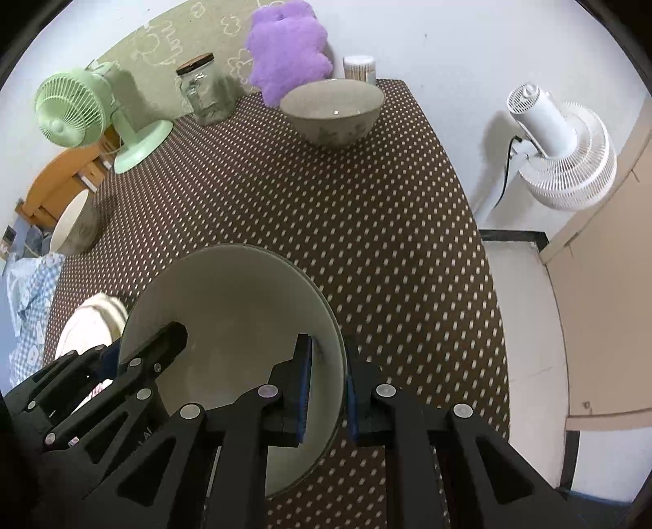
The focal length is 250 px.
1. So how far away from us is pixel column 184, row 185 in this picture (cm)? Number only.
30.6
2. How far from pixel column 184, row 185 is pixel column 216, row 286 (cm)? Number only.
26.3
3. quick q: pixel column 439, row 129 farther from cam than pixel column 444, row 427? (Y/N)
Y
